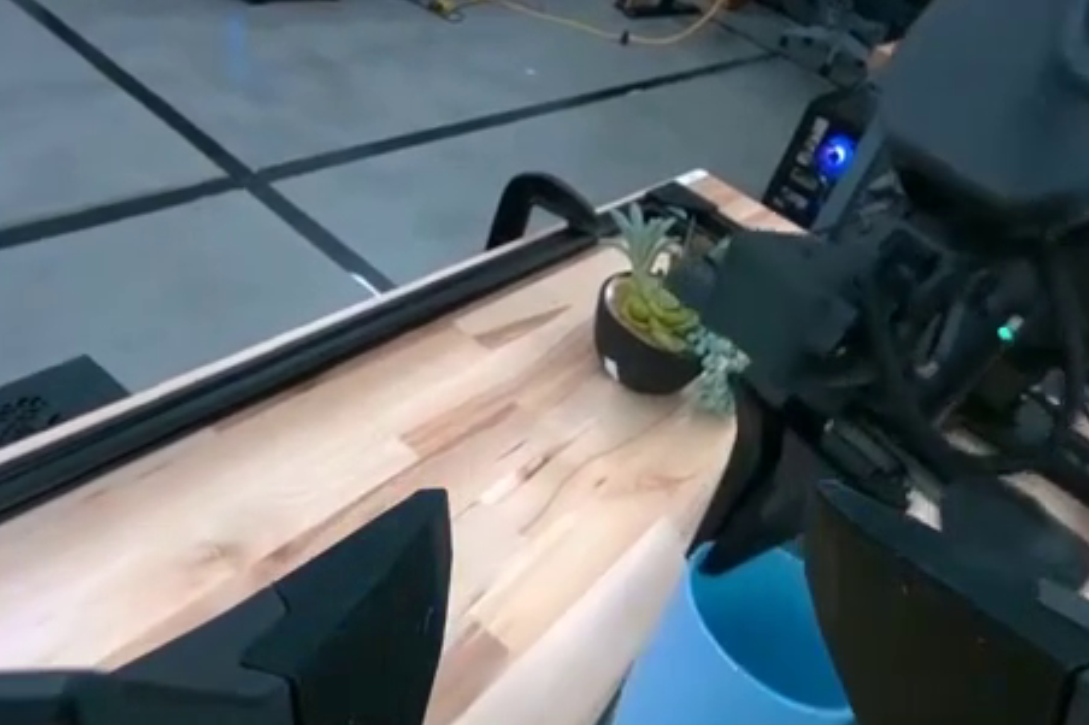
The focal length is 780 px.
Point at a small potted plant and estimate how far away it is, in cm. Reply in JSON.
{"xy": [644, 326], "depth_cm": 56.4}
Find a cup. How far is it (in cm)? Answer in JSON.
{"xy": [733, 704], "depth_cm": 27.7}
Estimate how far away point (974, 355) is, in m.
0.257
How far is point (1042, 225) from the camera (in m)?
0.196
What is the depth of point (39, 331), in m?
1.595
